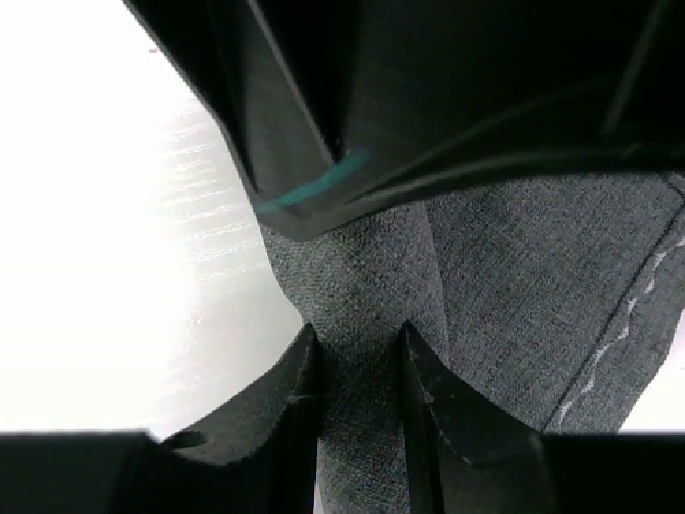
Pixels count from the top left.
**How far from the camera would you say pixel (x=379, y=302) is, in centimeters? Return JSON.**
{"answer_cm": 13.0}

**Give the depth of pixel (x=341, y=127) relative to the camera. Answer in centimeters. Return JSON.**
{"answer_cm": 7.6}

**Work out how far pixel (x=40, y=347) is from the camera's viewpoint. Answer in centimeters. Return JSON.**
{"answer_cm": 14.5}

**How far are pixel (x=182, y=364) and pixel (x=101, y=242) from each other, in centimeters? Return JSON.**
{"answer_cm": 4.0}

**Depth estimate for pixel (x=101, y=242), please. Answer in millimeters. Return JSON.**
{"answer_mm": 144}

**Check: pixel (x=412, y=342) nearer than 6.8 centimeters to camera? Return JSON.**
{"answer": false}

